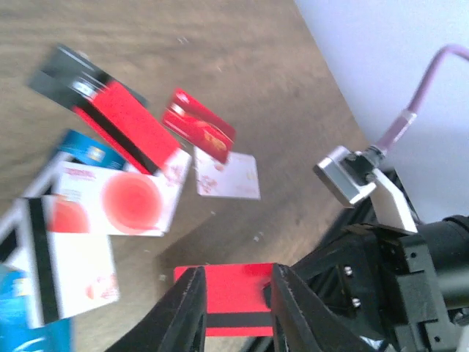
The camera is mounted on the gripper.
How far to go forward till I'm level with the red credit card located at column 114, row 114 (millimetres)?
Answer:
188mm
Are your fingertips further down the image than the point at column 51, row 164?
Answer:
yes
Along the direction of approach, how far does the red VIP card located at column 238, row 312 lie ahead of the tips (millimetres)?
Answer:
79mm
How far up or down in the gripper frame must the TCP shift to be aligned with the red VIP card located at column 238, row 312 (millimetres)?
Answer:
down 108mm
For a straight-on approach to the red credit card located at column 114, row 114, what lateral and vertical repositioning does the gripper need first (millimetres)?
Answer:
left 112mm, up 16mm
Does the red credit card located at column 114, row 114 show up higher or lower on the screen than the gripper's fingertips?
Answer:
higher
